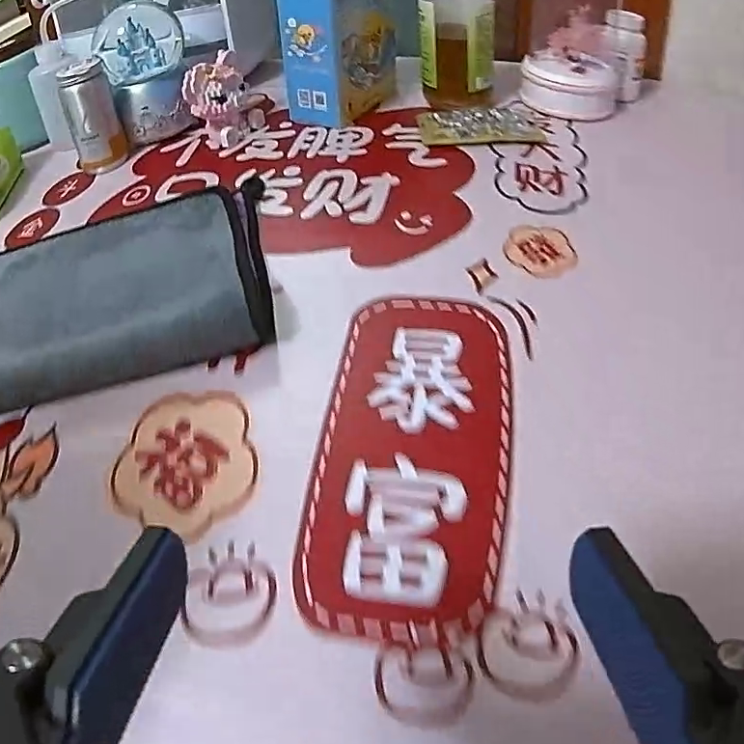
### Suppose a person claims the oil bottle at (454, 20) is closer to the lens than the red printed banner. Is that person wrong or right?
Wrong.

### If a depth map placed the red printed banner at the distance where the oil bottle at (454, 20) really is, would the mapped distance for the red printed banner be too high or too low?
Too high.

